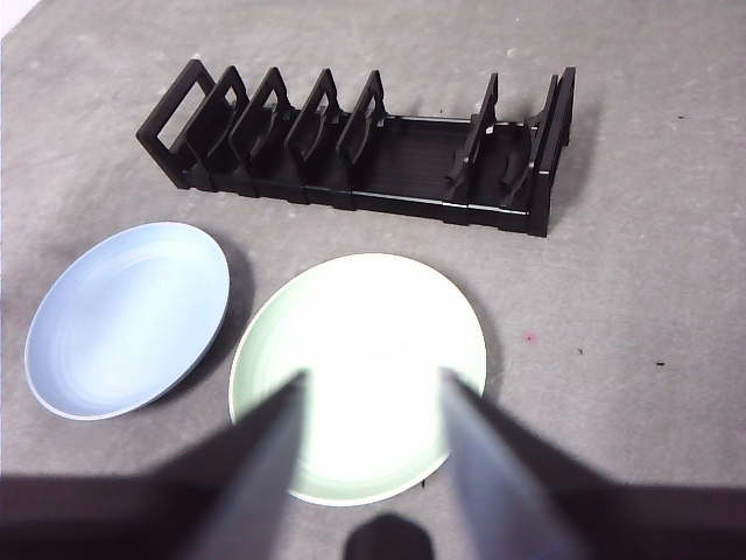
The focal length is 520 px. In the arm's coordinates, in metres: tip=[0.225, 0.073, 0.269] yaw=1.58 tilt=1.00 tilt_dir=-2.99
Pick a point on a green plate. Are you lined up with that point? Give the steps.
Green plate: pixel (363, 368)
Going straight down, the gripper lands at: (461, 547)
Gap right in the picture ≈ -0.069 m
Gap up in the picture ≈ 0.131 m
Picture right, in the arm's axes = (cos(yaw), sin(yaw)) = (cos(1.58), sin(1.58)) = (-0.009, 1.000)
Picture up, in the arm's axes = (-sin(yaw), cos(yaw)) = (-1.000, -0.009)
Move = gap right × picture right + gap up × picture up = -0.069 × (-0.009, 1.000) + 0.131 × (-1.000, -0.009) = (-0.130, -0.070) m
New position = tip + move = (0.225, 0.073) + (-0.130, -0.070) = (0.095, 0.003) m
Length of the move = √((-0.130)² + (-0.070)²) = 0.148 m
Lined up (within 0.02 m)? 0.148 ≥ 0.02, so no
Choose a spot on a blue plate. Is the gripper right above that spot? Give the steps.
Blue plate: pixel (122, 316)
Going straight down, the gripper lands at: (461, 547)
Gap right in the picture ≈ -0.307 m
Gap up in the picture ≈ 0.205 m
Picture right, in the arm's axes = (cos(yaw), sin(yaw)) = (cos(1.58), sin(1.58)) = (-0.009, 1.000)
Picture up, in the arm's axes = (-sin(yaw), cos(yaw)) = (-1.000, -0.009)
Move = gap right × picture right + gap up × picture up = -0.307 × (-0.009, 1.000) + 0.205 × (-1.000, -0.009) = (-0.202, -0.309) m
New position = tip + move = (0.225, 0.073) + (-0.202, -0.309) = (0.023, -0.236) m
Length of the move = √((-0.202)² + (-0.309)²) = 0.369 m
Lined up (within 0.02 m)? 0.369 ≥ 0.02, so no
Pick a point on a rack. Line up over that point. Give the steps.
Rack: pixel (363, 145)
Going straight down, the gripper lands at: (461, 547)
Gap right in the picture ≈ -0.065 m
Gap up in the picture ≈ 0.351 m
Picture right, in the arm's axes = (cos(yaw), sin(yaw)) = (cos(1.58), sin(1.58)) = (-0.009, 1.000)
Picture up, in the arm's axes = (-sin(yaw), cos(yaw)) = (-1.000, -0.009)
Move = gap right × picture right + gap up × picture up = -0.065 × (-0.009, 1.000) + 0.351 × (-1.000, -0.009) = (-0.350, -0.068) m
New position = tip + move = (0.225, 0.073) + (-0.350, -0.068) = (-0.125, 0.005) m
Length of the move = √((-0.350)² + (-0.068)²) = 0.357 m
Already lined up (within 0.02 m)? 0.357 ≥ 0.02, so no
